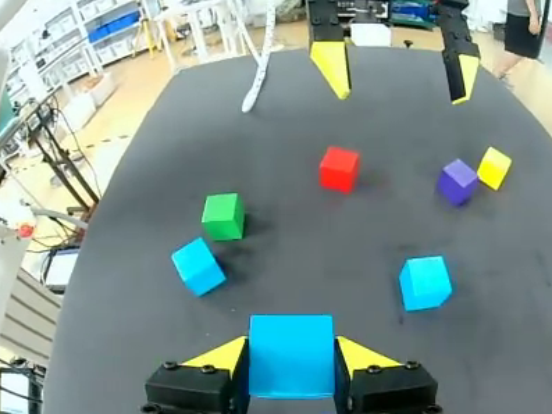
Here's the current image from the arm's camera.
The purple cube seen at (458, 181) or the blue cube seen at (196, 264), farther from camera? Reply in plain English. I think the purple cube.
Would the red cube seen at (338, 171) go between two walls 2 centimeters apart? No.
Camera-to-red cube seen at (338, 171) range? Reply in plain English. Estimated at 26.9 centimeters.
